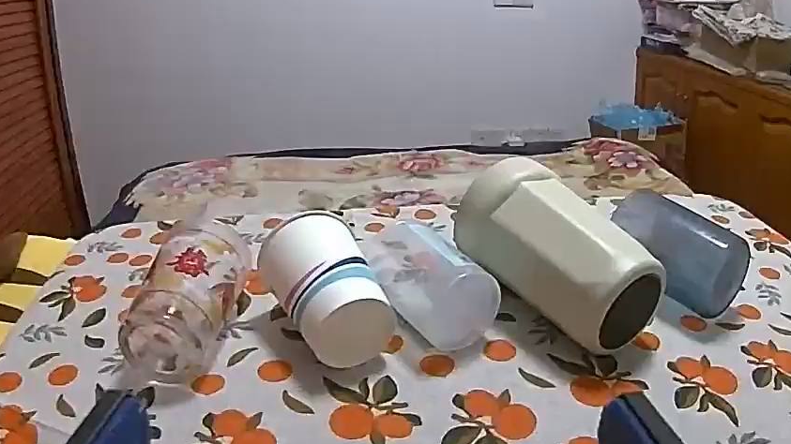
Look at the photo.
Which of the white striped cup @ (326,289) or the blue tumbler @ (687,252) does not have the other one to its left, from the camera's view?
the white striped cup
Which side edge of the image, left or right, would the blue tumbler @ (687,252) reach first if pushed sideways along the shortest route out?
right
To slide the cream flask @ (560,257) toward the centre of the photo, which side of it should I push, right or left?
right
To slide the cream flask @ (560,257) toward the centre of the photo, which side of it should I push, left or right?
right
